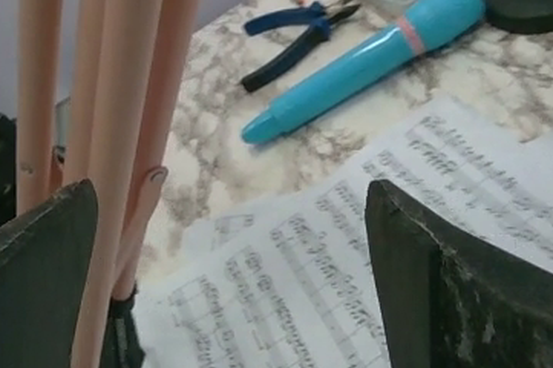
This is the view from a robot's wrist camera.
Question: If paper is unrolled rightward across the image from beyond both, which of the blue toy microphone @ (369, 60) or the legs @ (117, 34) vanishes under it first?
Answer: the legs

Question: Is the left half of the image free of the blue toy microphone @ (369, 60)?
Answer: yes

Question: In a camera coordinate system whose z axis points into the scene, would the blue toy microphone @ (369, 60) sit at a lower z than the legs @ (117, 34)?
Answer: no

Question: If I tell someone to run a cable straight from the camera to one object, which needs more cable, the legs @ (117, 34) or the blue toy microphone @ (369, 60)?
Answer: the blue toy microphone

